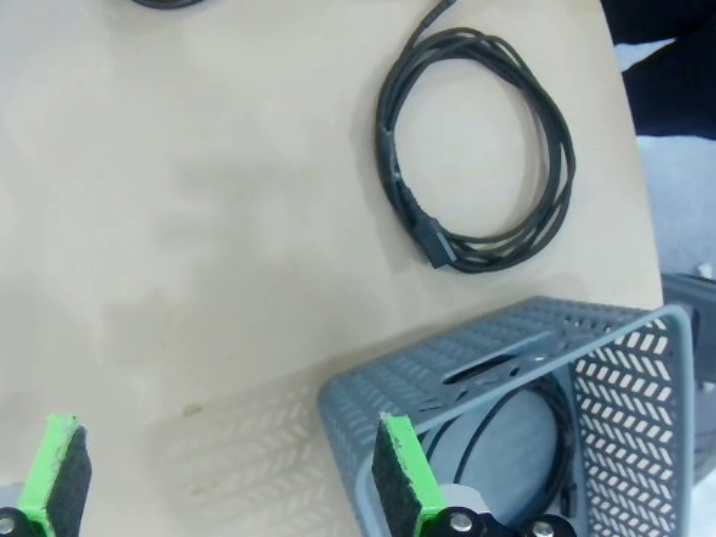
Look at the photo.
Can you tell how far the spot at column 33, row 50 is from the camera?
A. 7.5 inches
B. 10.5 inches
B
If you stretched a string from the spot at column 524, row 484 straight to the spot at column 699, row 25, how long would it be?
A. 44.2 inches
B. 26.0 inches
B
the spot at column 524, row 484 further than 7 inches from cam
A. Yes
B. No
A
